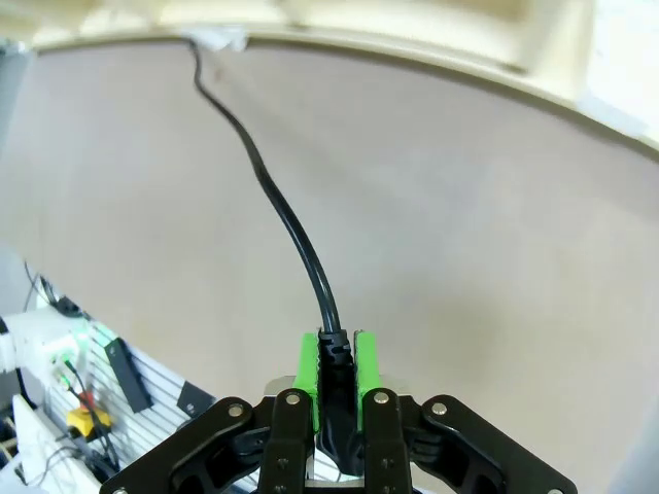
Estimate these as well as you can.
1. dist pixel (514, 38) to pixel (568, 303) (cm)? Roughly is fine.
24 cm
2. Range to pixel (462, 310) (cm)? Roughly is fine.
It's 33 cm away.
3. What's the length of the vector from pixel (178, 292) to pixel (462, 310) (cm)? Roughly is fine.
Best guess: 32 cm.
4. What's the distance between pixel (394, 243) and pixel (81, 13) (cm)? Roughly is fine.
Roughly 54 cm.
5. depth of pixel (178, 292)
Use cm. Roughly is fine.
Estimated at 42 cm.
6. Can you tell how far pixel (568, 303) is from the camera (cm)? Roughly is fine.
I'd estimate 29 cm.
